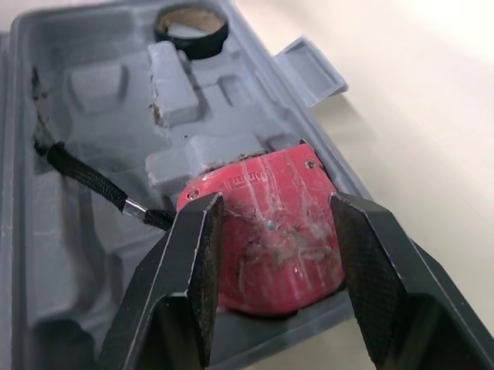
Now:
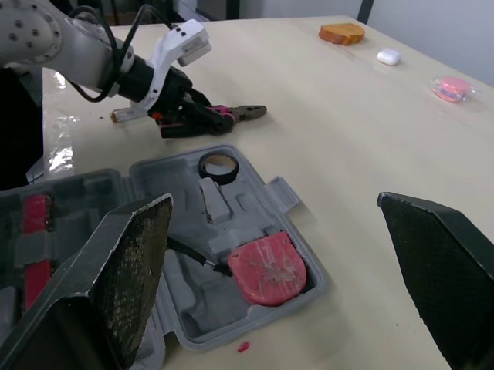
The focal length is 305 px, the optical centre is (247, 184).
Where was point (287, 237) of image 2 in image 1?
[314, 156]
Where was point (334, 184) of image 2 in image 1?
[409, 66]
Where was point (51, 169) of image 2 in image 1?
out of view
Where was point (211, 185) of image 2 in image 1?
[170, 55]
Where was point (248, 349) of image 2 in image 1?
out of view
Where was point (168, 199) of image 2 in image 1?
on the gripper
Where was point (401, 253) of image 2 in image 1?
on the gripper
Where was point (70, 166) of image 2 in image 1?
out of view
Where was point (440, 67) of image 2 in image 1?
out of view
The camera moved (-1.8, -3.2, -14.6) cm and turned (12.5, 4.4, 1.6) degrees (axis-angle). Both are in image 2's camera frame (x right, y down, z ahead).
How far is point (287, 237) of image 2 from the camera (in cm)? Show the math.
In image 1: (314, 156)
Lens distortion: small
Corrected for the turn = (314, 156) rotated by (-12.5, -4.4, -1.6) degrees = (290, 221)
Disparity in y = 221 - 237 = -16 px
Pixels from centre = 221 - 184 = 37 px
Depth = (focal length * move down - pixels from centre * move ahead) / disparity = (305 * (-3.2) - 37 * (-14.6)) / (-16) = (-976 - (-540.2)) / (-16) = -435.8 / (-16) = 27.2 cm
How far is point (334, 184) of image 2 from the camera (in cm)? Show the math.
In image 1: (409, 66)
Lens distortion: small
Corrected for the turn = (409, 66) rotated by (-12.5, -4.4, -1.6) degrees = (370, 137)
Disparity in y = 137 - 184 = -47 px
Pixels from centre = 137 - 184 = -47 px
Depth = (focal length * move down - pixels from centre * move ahead) / disparity = (305 * (-3.2) - (-47) * (-14.6)) / (-47) = (-976 - 686.2) / (-47) = -1662.2 / (-47) = 35.4 cm
